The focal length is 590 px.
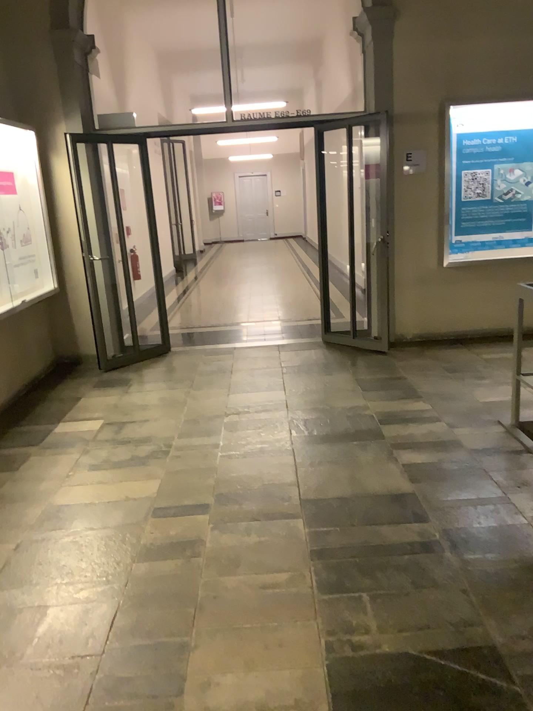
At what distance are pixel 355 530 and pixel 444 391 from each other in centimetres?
205

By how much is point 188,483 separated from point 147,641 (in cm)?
120

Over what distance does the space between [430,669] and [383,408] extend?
2395mm

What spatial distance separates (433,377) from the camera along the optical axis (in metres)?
4.77

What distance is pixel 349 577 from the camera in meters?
2.37

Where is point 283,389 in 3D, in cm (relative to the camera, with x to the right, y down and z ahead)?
(14, 33, 472)

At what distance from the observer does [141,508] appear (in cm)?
303

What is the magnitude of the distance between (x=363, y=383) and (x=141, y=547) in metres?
2.53

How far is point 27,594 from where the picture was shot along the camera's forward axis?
2.41m

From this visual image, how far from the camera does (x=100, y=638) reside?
83.6 inches

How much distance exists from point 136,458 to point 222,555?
124 cm

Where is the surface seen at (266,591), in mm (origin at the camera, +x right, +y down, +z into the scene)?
(5, 957, 2318)

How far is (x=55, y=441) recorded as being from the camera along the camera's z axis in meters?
3.98

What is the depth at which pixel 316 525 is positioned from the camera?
2.77 m

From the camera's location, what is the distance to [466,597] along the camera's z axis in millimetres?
2215

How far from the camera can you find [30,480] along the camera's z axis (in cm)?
342

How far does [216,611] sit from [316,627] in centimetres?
38

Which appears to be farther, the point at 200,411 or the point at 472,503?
the point at 200,411

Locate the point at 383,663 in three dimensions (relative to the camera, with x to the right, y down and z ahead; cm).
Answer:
(38, 103, 193)
